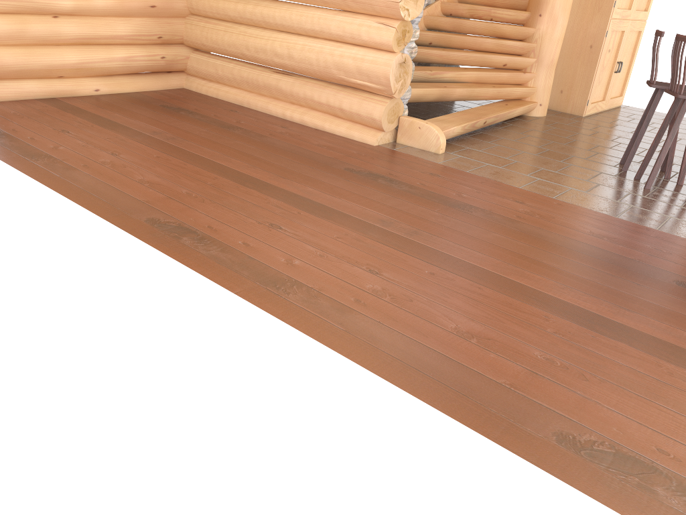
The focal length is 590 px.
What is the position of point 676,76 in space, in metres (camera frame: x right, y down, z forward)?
(2.90, -1.57, 5.17)

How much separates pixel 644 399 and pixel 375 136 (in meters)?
3.94

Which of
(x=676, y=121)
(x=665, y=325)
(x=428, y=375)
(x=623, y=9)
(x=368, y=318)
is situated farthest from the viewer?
(x=623, y=9)

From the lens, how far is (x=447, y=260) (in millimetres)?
3596

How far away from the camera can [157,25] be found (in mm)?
6994

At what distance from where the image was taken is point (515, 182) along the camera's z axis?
5.24 m

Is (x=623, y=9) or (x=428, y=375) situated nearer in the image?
(x=428, y=375)

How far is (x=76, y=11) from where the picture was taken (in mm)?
6225

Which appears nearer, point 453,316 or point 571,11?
point 453,316

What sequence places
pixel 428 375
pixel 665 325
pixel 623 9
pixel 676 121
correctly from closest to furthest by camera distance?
pixel 428 375 < pixel 665 325 < pixel 676 121 < pixel 623 9

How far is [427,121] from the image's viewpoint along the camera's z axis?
591cm

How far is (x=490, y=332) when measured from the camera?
288 cm

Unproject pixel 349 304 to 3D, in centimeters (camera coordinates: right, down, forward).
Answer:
(3, 24, 300)

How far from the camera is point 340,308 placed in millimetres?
2954

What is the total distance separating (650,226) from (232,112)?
171 inches

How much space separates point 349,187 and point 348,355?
2.27 metres

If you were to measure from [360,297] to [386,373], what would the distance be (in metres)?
0.65

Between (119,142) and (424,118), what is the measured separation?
3745 millimetres

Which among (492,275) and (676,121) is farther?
(676,121)

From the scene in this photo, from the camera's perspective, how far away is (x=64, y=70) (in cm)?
633

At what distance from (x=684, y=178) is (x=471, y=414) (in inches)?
179

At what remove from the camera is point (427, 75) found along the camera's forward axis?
709 cm

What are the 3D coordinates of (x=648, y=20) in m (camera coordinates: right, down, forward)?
(5.88, -4.55, 11.42)
